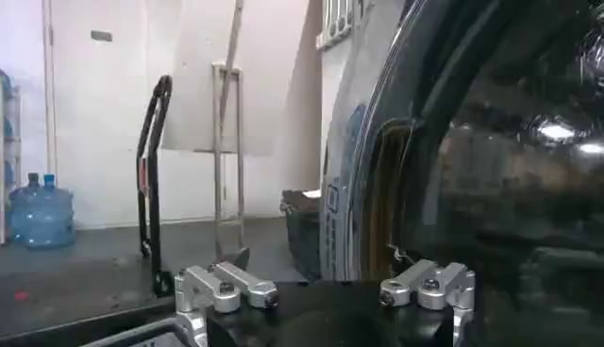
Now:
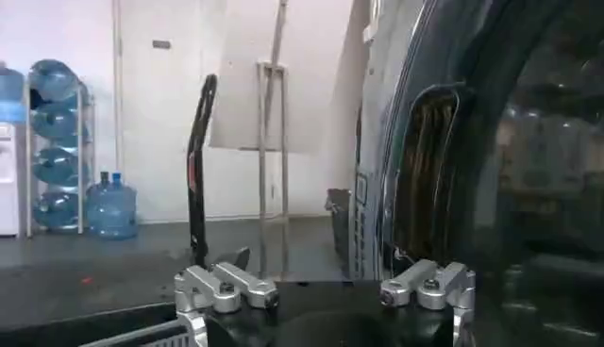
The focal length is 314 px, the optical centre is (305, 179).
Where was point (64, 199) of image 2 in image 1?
out of view
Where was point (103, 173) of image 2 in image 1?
[31, 175]
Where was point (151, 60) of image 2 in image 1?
[89, 52]
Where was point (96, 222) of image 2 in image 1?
[24, 229]
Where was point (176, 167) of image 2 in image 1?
[119, 168]
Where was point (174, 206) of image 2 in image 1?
[118, 210]
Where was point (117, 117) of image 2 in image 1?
[49, 113]
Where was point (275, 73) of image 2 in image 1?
[230, 75]
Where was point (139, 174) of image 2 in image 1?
[75, 176]
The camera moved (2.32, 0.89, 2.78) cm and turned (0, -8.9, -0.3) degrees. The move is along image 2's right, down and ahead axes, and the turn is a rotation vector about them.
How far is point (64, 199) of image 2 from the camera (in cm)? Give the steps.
Same point in image 1: out of view, so can't triangulate
Depth by eye ≈ 261.9 cm
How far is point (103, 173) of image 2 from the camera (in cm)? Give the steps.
Same point in image 1: (31, 175)
Lens distortion: small
Corrected for the turn = (31, 175) rotated by (0, 8.9, 0.3) degrees = (107, 174)
Parallax in x = 107 - 103 = 4 px, too small to triangulate
Depth by eye ≈ 286.5 cm
